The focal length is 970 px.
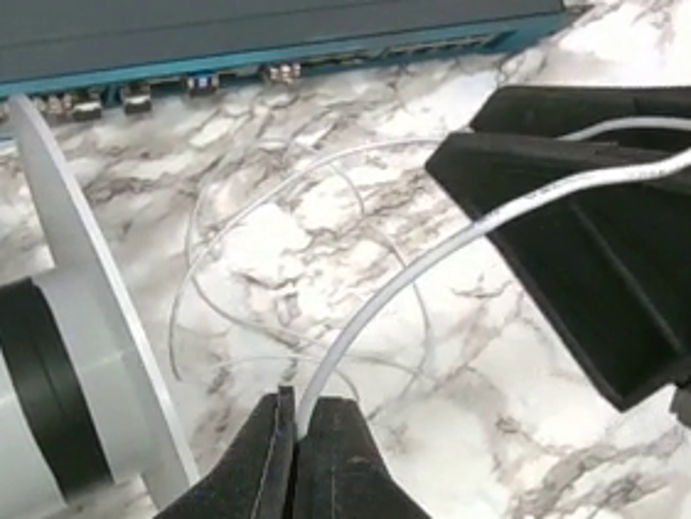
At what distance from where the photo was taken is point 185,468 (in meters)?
0.26

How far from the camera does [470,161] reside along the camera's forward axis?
0.24 metres

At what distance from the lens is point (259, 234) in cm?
47.7

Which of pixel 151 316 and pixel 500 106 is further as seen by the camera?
pixel 151 316

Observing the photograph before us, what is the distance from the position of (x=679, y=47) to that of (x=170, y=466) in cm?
42.1

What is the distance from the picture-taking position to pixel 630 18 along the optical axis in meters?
0.56

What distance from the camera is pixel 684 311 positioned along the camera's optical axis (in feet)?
0.75

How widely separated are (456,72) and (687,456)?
248 mm

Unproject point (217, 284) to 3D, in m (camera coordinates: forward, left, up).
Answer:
(0.466, 0.062, -0.012)

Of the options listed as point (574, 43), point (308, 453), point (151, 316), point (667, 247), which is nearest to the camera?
point (308, 453)

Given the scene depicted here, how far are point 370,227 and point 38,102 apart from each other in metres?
0.17

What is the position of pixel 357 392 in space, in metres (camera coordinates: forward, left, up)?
(0.479, -0.006, -0.066)

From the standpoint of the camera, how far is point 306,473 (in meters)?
0.11

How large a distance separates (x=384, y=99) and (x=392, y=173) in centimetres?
3.9

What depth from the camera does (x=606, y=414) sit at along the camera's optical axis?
520 millimetres

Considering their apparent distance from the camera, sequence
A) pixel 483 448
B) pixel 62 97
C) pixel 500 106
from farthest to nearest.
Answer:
pixel 483 448 > pixel 62 97 > pixel 500 106

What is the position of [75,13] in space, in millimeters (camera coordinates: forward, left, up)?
(422, 117, 107)

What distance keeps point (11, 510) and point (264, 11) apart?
9.87 inches

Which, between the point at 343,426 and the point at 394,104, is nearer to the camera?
the point at 343,426

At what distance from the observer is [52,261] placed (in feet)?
1.46

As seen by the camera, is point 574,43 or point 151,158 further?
point 574,43

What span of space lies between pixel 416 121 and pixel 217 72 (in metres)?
0.12

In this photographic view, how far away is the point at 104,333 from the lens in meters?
0.31
